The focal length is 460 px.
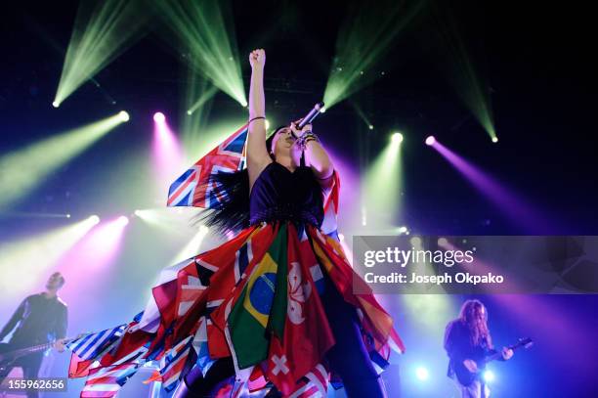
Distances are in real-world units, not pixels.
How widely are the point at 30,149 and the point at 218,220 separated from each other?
6.11 m

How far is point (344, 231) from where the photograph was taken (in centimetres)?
756

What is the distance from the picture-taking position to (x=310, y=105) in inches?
280

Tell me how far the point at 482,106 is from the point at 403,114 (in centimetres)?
120

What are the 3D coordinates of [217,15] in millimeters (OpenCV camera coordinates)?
(-995, -2239, 5637)

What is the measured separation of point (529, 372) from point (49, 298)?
682cm

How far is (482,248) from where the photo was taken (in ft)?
23.8

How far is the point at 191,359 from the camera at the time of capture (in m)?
1.50

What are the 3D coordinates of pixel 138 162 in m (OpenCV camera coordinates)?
(-2.57, -0.58, 7.39)

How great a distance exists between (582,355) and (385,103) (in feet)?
15.0

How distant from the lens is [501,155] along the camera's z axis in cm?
721

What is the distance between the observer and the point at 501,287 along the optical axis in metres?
7.27

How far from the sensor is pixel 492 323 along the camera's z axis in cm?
739

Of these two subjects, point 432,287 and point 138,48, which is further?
point 432,287

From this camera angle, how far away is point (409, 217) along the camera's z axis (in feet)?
25.5

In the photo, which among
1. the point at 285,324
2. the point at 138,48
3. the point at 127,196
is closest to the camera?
the point at 285,324

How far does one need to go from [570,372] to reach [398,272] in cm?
277

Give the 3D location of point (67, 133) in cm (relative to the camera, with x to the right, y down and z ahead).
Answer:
(-357, -101, 715)

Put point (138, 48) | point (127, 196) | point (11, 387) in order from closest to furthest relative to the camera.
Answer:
point (11, 387) → point (138, 48) → point (127, 196)

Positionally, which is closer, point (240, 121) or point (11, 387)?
point (11, 387)

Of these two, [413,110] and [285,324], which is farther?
[413,110]

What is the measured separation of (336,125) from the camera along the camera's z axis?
754 centimetres

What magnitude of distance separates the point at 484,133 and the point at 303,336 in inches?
264
